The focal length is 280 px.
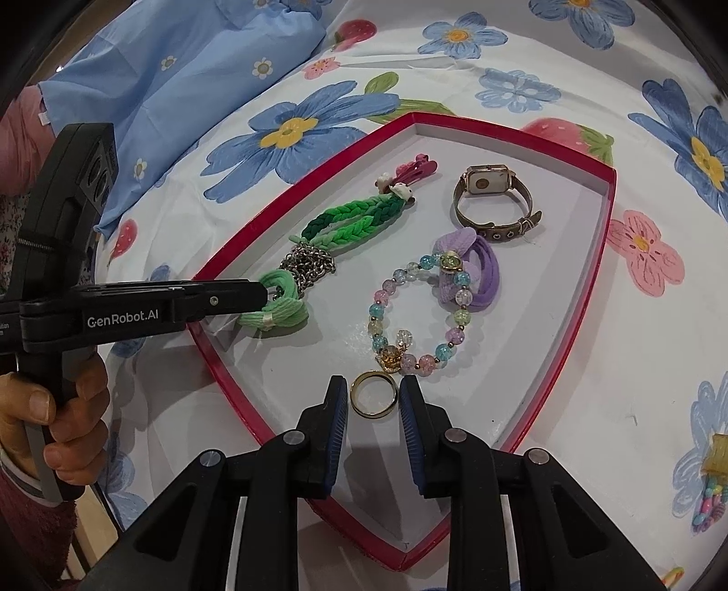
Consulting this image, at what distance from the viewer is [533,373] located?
0.117 meters

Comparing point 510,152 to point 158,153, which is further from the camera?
point 158,153

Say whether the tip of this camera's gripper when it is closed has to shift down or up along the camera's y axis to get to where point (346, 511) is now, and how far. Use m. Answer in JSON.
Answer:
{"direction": "down", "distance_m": 0.050}

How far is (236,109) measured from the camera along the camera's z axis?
407 millimetres

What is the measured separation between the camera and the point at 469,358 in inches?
5.10

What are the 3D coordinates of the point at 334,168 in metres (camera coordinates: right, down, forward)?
(-0.031, -0.124, 0.219)

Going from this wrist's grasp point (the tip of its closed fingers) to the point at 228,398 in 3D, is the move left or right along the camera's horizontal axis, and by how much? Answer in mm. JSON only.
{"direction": "left", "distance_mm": 71}

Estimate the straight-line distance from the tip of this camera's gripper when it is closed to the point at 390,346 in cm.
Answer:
2.3

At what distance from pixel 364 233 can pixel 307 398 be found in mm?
110

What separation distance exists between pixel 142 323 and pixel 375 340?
0.109 metres

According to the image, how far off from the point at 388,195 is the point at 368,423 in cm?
15.5

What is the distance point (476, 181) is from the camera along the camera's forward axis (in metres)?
0.177

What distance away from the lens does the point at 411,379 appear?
0.117m

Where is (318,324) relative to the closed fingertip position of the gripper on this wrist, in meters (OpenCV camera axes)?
(-0.031, -0.029, 0.032)

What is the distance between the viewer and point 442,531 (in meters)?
0.075

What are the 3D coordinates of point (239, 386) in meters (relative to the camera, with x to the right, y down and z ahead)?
(-0.077, 0.044, 0.149)

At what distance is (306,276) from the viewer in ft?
0.585

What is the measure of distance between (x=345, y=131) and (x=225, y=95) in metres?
0.357

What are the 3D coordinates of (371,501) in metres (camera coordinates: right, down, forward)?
(0.000, 0.085, 0.105)

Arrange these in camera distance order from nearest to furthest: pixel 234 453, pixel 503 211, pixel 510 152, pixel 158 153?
pixel 234 453 < pixel 503 211 < pixel 510 152 < pixel 158 153

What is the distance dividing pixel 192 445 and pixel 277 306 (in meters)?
0.095

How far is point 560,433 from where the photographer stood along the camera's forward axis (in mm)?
100

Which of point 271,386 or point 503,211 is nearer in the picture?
point 271,386

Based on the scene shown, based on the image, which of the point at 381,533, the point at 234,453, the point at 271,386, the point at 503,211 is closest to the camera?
the point at 381,533

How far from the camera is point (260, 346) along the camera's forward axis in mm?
162

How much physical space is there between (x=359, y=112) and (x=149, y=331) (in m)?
0.330

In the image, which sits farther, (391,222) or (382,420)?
(391,222)
